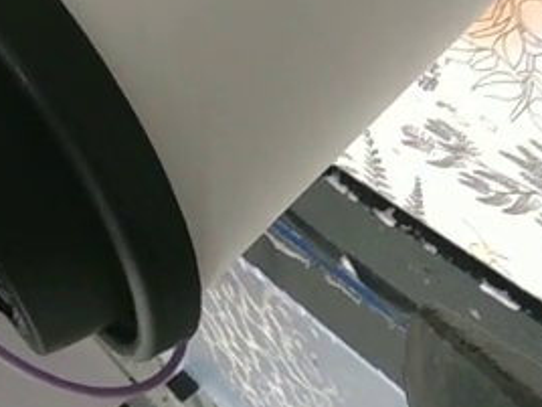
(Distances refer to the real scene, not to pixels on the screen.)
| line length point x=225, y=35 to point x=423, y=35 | 3.8 cm. |
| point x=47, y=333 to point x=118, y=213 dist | 2.0 cm. |
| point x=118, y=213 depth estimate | 9.9 cm. |
